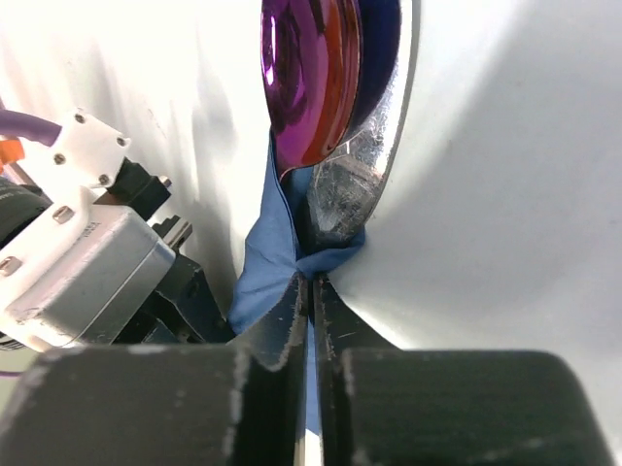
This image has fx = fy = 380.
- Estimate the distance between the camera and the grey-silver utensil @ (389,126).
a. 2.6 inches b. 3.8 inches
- b.
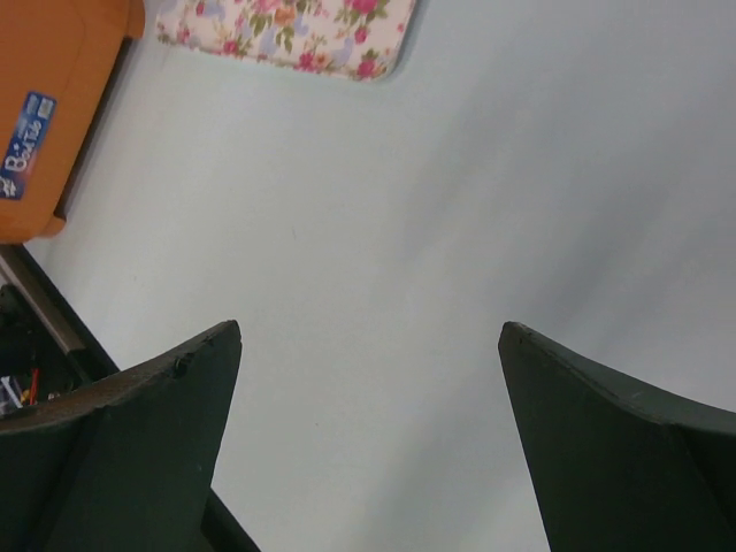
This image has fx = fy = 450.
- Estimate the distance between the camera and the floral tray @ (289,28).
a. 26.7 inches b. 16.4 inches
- b.
